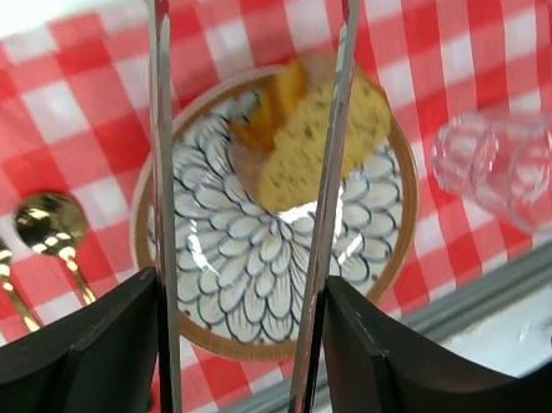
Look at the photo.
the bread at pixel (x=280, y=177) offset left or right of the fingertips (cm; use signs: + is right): +2
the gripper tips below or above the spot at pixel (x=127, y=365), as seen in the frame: above
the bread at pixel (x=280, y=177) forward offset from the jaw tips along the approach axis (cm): 14
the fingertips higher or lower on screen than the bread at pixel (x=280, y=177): lower
